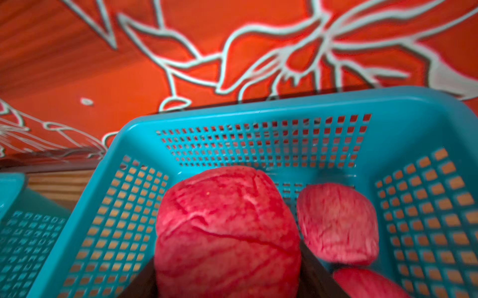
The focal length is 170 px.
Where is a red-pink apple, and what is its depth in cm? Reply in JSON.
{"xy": [227, 232], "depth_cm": 6.1}
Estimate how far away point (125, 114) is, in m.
0.27
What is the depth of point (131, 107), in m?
0.26
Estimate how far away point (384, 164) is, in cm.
18.0
